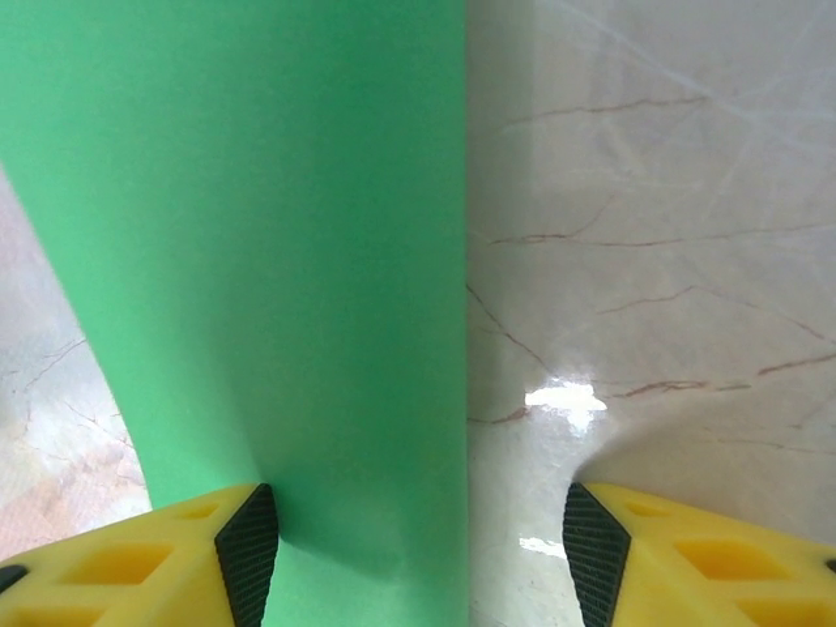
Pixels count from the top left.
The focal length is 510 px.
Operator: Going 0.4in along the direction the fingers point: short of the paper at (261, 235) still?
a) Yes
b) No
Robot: a
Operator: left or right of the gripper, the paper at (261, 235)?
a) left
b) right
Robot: a
